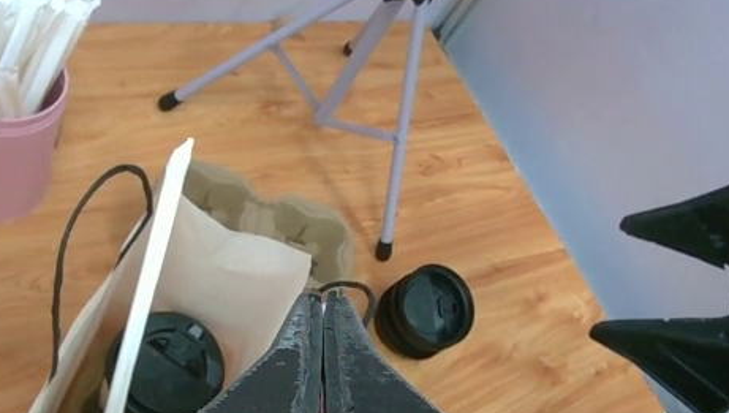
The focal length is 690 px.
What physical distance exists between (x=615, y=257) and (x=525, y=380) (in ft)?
0.896

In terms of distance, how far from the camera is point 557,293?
95.3 cm

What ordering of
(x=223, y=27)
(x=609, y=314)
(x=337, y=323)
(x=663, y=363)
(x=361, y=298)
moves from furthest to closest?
(x=609, y=314) > (x=223, y=27) > (x=361, y=298) > (x=663, y=363) > (x=337, y=323)

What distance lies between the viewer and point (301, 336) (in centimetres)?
11.2

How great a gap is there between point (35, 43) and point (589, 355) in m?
0.753

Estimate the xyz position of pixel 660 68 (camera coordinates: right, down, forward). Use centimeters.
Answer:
(38.8, -18.1, 92.0)

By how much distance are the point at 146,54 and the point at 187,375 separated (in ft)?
1.581

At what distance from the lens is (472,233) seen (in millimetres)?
938

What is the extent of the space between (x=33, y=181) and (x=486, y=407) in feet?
1.788

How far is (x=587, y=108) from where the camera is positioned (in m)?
1.012

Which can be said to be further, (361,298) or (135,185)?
(361,298)

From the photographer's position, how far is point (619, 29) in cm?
95.7

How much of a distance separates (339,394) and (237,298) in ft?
1.382

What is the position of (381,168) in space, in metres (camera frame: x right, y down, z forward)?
(0.022, -0.051, 0.926)

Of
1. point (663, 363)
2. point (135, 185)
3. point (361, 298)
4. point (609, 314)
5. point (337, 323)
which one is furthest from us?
point (609, 314)

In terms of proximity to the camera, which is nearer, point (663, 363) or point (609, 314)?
point (663, 363)

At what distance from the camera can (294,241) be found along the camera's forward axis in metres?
0.751

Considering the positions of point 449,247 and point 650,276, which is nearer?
point 449,247

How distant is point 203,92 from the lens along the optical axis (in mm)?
851

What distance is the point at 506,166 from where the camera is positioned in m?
1.052

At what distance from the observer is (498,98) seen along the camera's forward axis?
3.717ft

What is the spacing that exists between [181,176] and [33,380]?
0.287 metres

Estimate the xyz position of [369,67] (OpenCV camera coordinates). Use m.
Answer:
(0.006, -0.208, 1.031)
